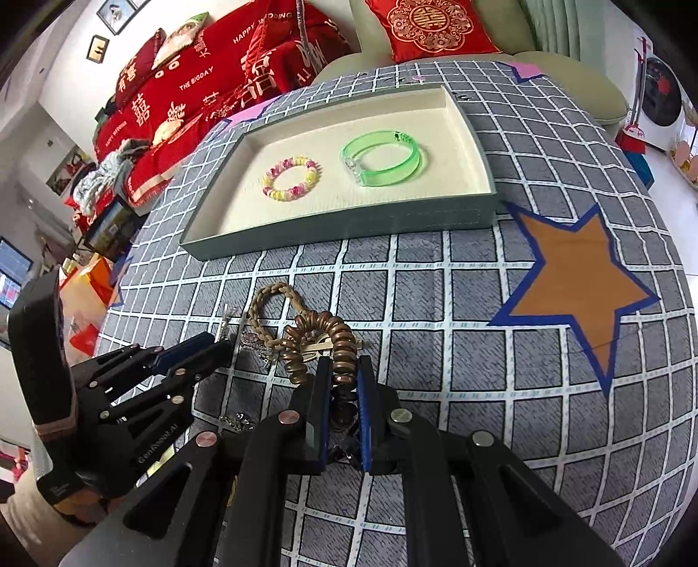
more distant: the spot at (530, 189) or the spot at (220, 171): the spot at (220, 171)
more distant: the spot at (236, 86) or the spot at (259, 250): the spot at (236, 86)
measured distance the spot at (220, 171) to the spot at (259, 250): 156 mm
the spot at (247, 98) vs the spot at (463, 228) farther: the spot at (247, 98)
the spot at (129, 288) z distance from camera: 323 mm
